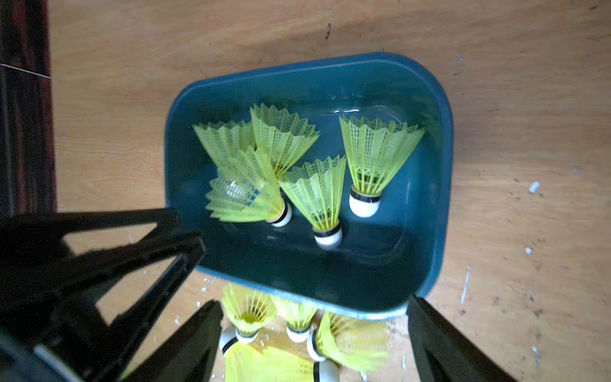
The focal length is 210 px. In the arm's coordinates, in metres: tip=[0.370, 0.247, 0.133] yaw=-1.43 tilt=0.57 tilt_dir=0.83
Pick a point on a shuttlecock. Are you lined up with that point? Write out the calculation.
Shuttlecock: pixel (380, 145)
Where the gripper would land: (355, 242)
Error right in the image ≈ 0.025 m
Error up in the image ≈ 0.077 m
Image right, in the arm's axes = (cos(yaw), sin(yaw)) = (cos(-1.43), sin(-1.43)) = (0.140, -0.990)
Image up, in the arm's axes = (-sin(yaw), cos(yaw)) = (0.990, 0.140)
Move = error right × image right + error up × image up = 0.025 × (0.140, -0.990) + 0.077 × (0.990, 0.140) = (0.080, -0.014) m
Goal = tip + move = (0.370, 0.247) + (0.080, -0.014) = (0.450, 0.233) m
Length of the move = √(0.080² + (-0.014)²) = 0.081 m
Lined up (within 0.02 m)? 0.081 ≥ 0.02, so no
